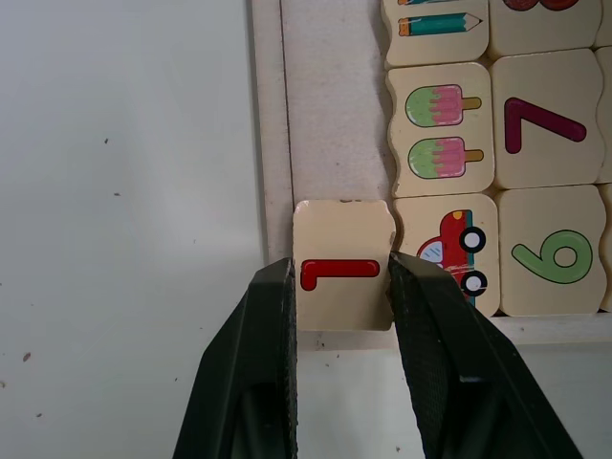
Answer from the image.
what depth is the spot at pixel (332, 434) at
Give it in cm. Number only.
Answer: 11.4
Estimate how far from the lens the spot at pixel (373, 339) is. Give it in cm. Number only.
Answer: 11.0
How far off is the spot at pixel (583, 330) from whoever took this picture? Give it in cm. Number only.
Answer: 10.7
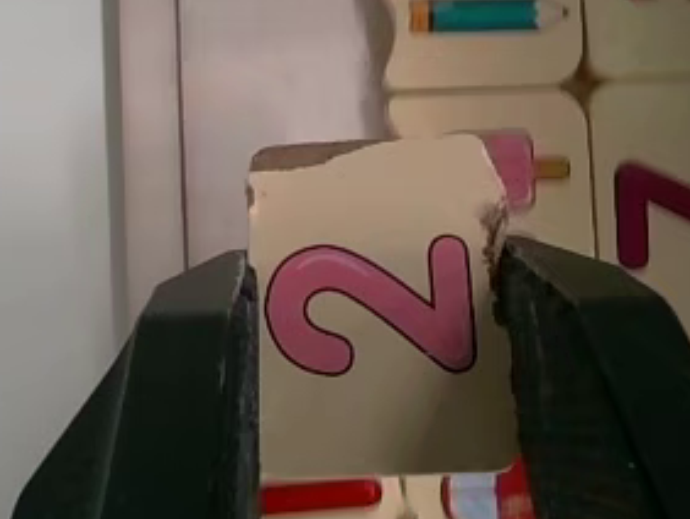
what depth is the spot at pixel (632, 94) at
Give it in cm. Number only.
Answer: 13.6
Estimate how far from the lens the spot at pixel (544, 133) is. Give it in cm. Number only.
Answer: 13.5
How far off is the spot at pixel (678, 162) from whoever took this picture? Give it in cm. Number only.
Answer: 13.7
